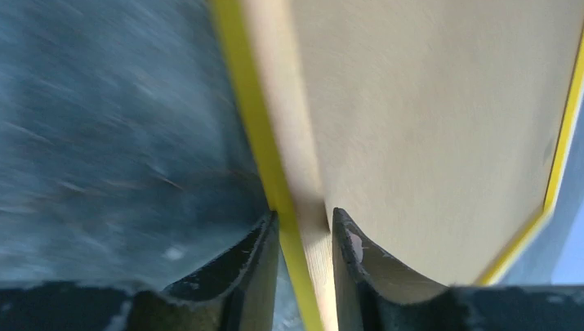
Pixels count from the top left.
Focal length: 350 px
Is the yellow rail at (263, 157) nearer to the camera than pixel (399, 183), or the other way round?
yellow rail at (263, 157)
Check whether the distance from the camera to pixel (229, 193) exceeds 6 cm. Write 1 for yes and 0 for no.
1
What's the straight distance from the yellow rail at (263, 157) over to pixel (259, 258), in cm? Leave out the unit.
5.1
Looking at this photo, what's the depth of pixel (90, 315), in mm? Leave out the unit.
33
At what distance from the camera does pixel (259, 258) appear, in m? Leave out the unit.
0.093
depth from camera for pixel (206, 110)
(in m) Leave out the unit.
0.119
